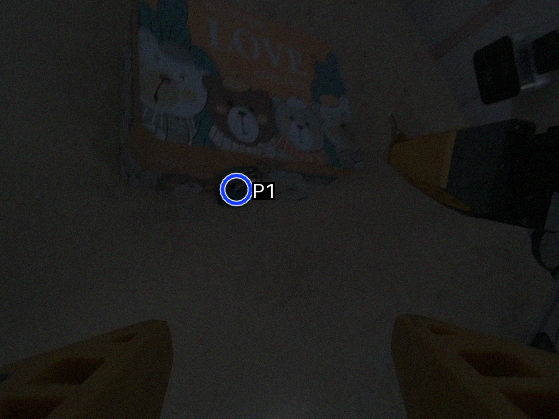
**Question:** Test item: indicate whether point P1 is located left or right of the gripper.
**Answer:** left

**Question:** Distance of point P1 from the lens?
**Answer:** ~10.0 inches

